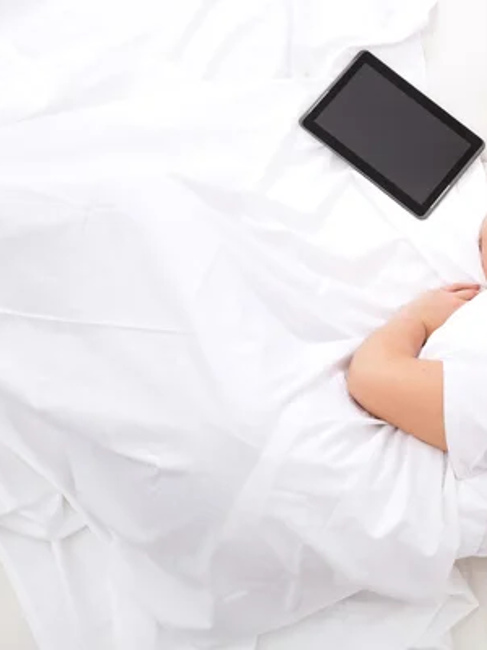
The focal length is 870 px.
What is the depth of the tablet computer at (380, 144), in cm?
121.3
